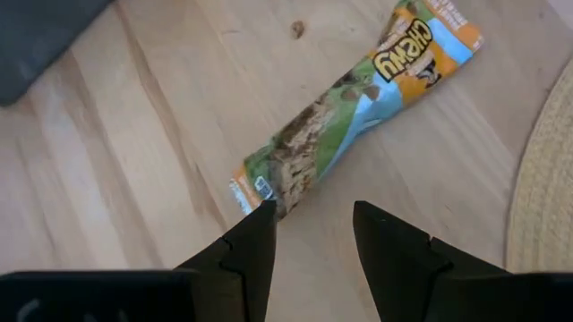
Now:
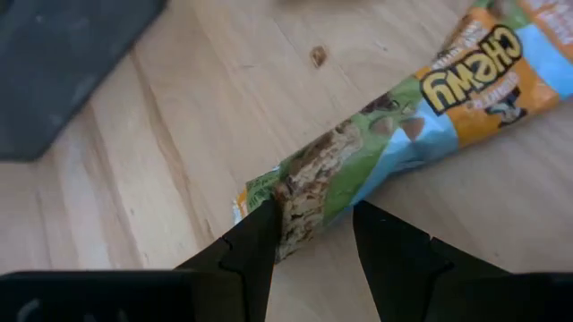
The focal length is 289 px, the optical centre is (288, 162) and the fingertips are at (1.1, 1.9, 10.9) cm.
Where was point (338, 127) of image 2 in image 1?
[317, 100]
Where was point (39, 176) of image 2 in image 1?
[17, 122]
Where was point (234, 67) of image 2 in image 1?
[222, 31]
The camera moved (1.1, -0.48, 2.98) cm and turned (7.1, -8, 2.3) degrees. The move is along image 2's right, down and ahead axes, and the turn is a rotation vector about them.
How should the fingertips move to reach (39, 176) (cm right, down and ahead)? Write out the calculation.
Match in image 1: (17, 122)
Lens distortion: small
Corrected for the turn = (17, 122) rotated by (-7.1, 8, -2.3) degrees = (85, 169)
Shift in x = 85 - 39 = 46 px
Pixels from centre = 85 - 288 = -203 px
Depth = (focal length · move right - pixels from centre · move ahead) / shift = (289 · 1.1 - (-203) · 2.98) / 46 = (317.9 - (-604.94)) / 46 = 922.84 / 46 = 20.1 cm
Right of the camera ≈ -17.5 cm
Down from the camera ≈ 1.0 cm
Offset = (right, down, depth) - fingertips = (-17.5, 1.0, 20.1) - (1.1, 1.9, 10.9) = (-18.6, -0.9, 9.2) cm
Between the fingers? no
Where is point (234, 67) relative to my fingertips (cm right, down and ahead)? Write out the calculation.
Match in image 1: (222, 31)
Lens distortion: small
Corrected for the turn = (222, 31) rotated by (-7.1, 8, -2.3) degrees = (261, 76)
Shift in x = 261 - 234 = 27 px
Pixels from centre = 261 - 288 = -27 px
Depth = (focal length · move right - pixels from centre · move ahead) / shift = (289 · 1.1 - (-27) · 2.98) / 27 = (317.9 - (-80.46)) / 27 = 398.36 / 27 = 14.8 cm
Right of the camera = (x - centre x) · depth / focal length = (234 - 288) · 14.8 / 289 = -2.8 cm
Down from the camera = (y - centre y) · depth / focal length = (67 - 162) · 14.8 / 289 = -4.9 cm
Offset = (right, down, depth) - fingertips = (-2.8, -4.9, 14.8) - (1.1, 1.9, 10.9) = (-3.9, -6.8, 3.9) cm
Between the fingers? no
